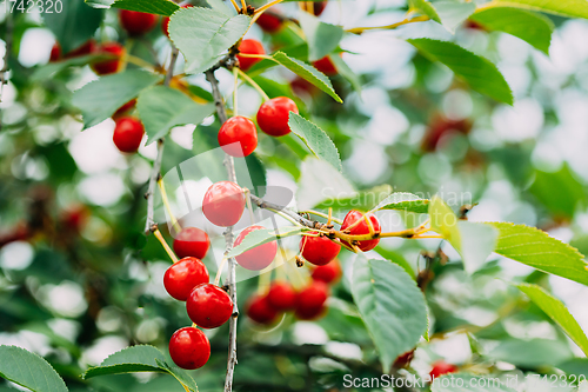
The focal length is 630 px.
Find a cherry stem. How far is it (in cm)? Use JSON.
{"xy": [167, 205], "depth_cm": 29.0}
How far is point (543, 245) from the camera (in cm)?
24.3
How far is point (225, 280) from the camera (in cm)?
26.8
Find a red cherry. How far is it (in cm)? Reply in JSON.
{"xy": [185, 277], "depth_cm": 26.2}
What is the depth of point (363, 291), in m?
0.223
